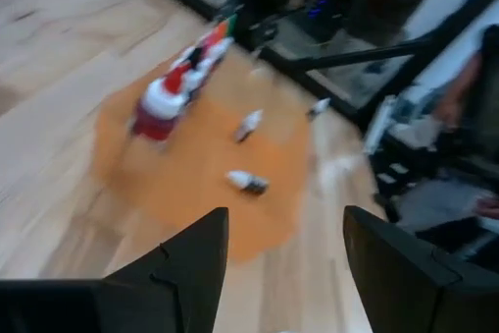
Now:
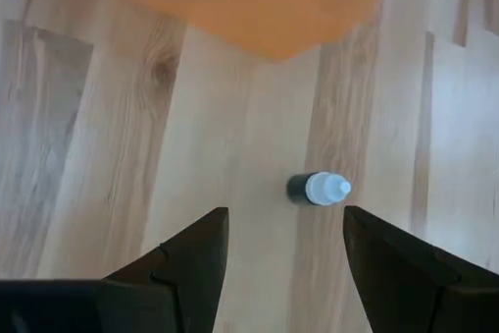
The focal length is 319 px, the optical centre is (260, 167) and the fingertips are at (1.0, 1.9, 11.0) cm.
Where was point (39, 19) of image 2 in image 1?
[95, 216]
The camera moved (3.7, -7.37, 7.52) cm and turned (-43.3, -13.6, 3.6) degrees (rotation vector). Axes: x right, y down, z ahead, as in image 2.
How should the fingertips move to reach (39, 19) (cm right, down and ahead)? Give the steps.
Same point in image 1: (95, 216)
Lens distortion: small
Without the rotation = (95, 216) rotated by (43.3, 13.6, -3.6) degrees = (160, -36)
Shift in x = 160 - 39 = 121 px
Pixels from centre = 160 - 260 = -100 px
Depth = (focal length · move right - pixels from centre · move ahead) / shift = (319 · 3.7 - (-100) · 7.52) / 121 = (1180.3 - (-752)) / 121 = 1932.3 / 121 = 16.0 cm
Right of the camera = (x - centre x) · depth / focal length = (39 - 260) · 16.0 / 319 = -11.1 cm
Down from the camera = (y - centre y) · depth / focal length = (19 - 167) · 16.0 / 319 = -7.4 cm
From the fingertips = (right, down, depth) - fingertips = (-11.1, -7.4, 16.0) - (1.0, 1.9, 11.0) = (-12.1, -9.3, 5.0) cm
If I closed now, would that point be between the fingertips? no
